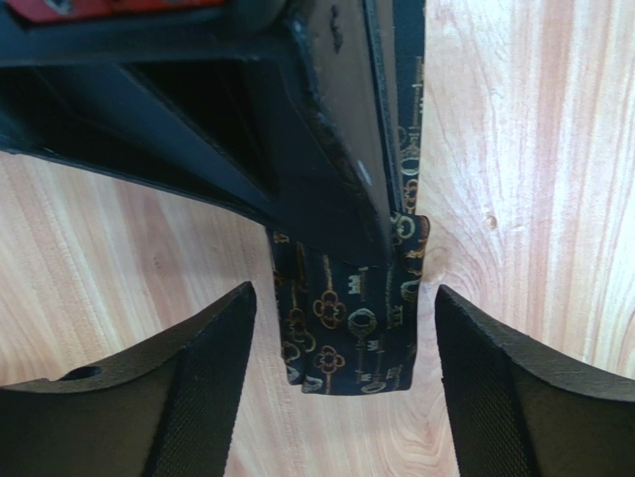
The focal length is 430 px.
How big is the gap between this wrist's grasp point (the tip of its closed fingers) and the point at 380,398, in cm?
5.8

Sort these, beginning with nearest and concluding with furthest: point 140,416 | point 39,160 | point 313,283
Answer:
1. point 140,416
2. point 313,283
3. point 39,160

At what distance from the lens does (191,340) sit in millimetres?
95

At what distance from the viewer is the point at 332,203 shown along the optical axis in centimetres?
9.0

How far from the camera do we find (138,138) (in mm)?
85

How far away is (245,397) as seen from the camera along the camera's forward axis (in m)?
0.182

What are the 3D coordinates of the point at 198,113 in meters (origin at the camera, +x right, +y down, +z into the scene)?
(-0.018, -0.019, 0.068)

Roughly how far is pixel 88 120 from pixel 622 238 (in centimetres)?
16.6

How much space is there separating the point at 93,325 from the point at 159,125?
0.411 feet

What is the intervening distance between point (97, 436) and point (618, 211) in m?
0.163

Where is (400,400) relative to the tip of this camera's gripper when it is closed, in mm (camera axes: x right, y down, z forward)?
(26, 48, 29)

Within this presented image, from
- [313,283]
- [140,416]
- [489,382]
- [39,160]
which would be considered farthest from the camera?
[39,160]

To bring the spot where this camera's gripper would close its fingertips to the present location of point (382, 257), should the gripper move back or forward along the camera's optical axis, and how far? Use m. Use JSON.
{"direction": "back", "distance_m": 0.041}

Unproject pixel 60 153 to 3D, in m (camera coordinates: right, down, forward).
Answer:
(-0.047, -0.016, 0.082)

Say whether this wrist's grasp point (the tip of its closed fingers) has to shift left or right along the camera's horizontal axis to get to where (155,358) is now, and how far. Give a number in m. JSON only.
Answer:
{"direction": "left", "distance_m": 0.041}

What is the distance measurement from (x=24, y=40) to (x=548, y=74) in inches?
5.33

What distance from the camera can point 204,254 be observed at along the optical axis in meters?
0.159

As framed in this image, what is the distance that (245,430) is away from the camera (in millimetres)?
189

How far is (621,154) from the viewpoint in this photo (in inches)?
5.33

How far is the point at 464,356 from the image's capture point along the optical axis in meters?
0.108

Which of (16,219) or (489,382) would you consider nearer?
(489,382)

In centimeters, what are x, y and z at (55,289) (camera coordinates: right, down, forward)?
(-9.9, 2.0, 16.8)

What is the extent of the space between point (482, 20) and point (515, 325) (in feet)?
0.358

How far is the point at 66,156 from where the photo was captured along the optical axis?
83 mm

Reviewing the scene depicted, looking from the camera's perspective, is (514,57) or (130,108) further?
(514,57)

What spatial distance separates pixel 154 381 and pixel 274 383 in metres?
0.111
